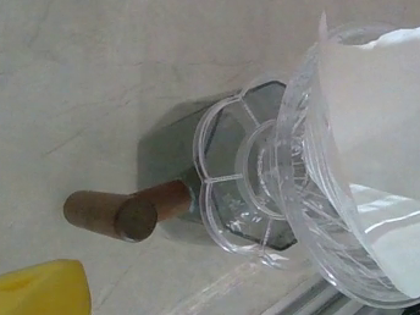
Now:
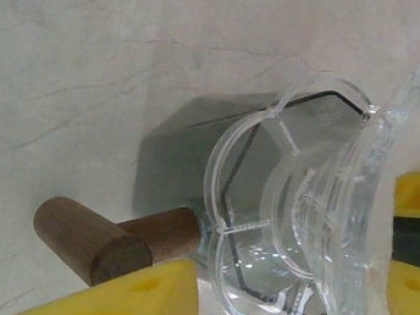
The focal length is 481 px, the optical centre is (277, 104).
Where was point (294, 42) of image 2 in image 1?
[255, 52]
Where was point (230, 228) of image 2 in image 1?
[214, 179]
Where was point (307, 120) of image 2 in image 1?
[263, 102]
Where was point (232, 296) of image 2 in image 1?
[220, 231]
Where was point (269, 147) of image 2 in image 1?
[232, 123]
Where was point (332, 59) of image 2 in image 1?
[288, 62]
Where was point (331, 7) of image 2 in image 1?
[282, 21]
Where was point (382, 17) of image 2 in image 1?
[327, 24]
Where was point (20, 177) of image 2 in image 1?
[48, 178]
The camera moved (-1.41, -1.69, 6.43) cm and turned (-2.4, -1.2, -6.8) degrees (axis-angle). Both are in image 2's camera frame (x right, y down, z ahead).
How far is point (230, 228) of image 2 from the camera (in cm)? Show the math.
Same point in image 1: (214, 179)
Lens distortion: small
Corrected for the turn = (214, 179) rotated by (2.4, 1.2, 6.8) degrees = (217, 151)
Shift in y = 151 - 228 = -77 px
Pixels from centre = 151 - 104 = 47 px
Depth = (focal length * move down - pixels from centre * move ahead) / shift = (481 * (-1.69) - 47 * 6.43) / (-77) = (-812.89 - 302.21) / (-77) = -1115.1 / (-77) = 14.5 cm
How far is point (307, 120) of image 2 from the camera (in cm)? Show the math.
Same point in image 1: (263, 102)
Lens distortion: small
Corrected for the turn = (263, 102) rotated by (2.4, 1.2, 6.8) degrees = (275, 81)
Shift in y = 81 - 120 = -39 px
Pixels from centre = 81 - 104 = -23 px
Depth = (focal length * move down - pixels from centre * move ahead) / shift = (481 * (-1.69) - (-23) * 6.43) / (-39) = (-812.89 - (-147.89)) / (-39) = -665 / (-39) = 17.1 cm
